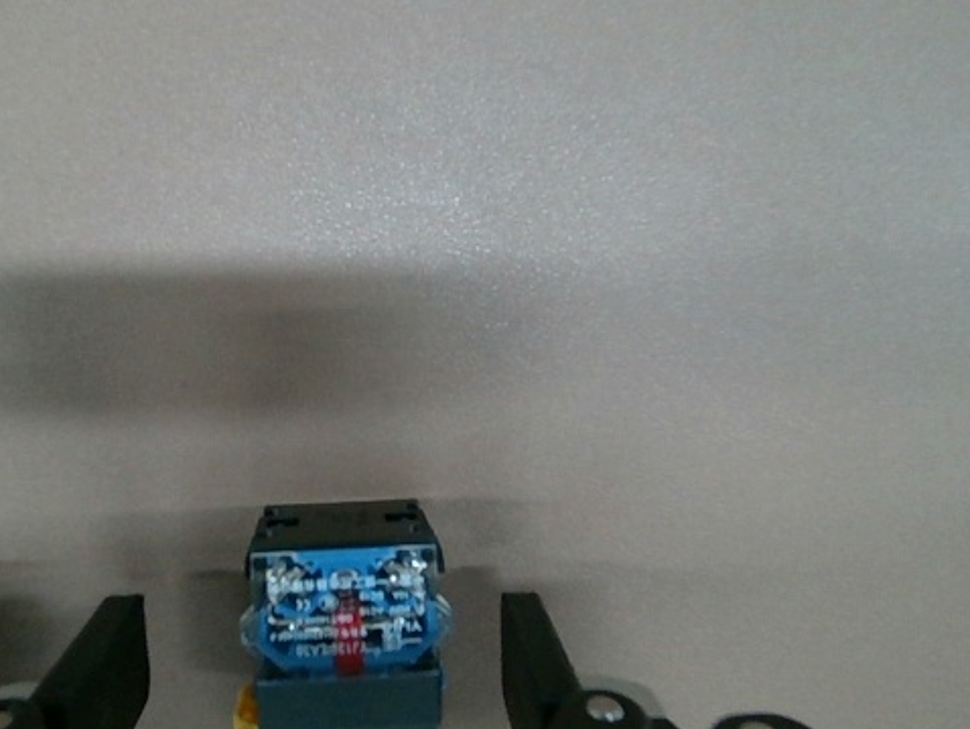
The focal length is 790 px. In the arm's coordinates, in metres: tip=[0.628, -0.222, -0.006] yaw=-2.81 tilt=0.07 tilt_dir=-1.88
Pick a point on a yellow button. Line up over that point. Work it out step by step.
Yellow button: at (339, 626)
Going straight down, the gripper lands at: (322, 622)
Gap right in the image ≈ 0.004 m
Gap up in the image ≈ 0.010 m
Image right, in the arm's axes = (cos(yaw), sin(yaw)) = (cos(-2.81), sin(-2.81)) = (-0.946, -0.326)
Image up, in the arm's axes = (-sin(yaw), cos(yaw)) = (0.326, -0.946)
Move = gap right × image right + gap up × image up = 0.004 × (-0.946, -0.326) + 0.010 × (0.326, -0.946) = (-0.001, -0.011) m
Target = tip + move = (0.628, -0.222) + (-0.001, -0.011) = (0.627, -0.233) m
Length of the move = √((-0.001)² + (-0.011)²) = 0.011 m
Already lined up (within 0.02 m)? 0.011 < 0.02, so yes
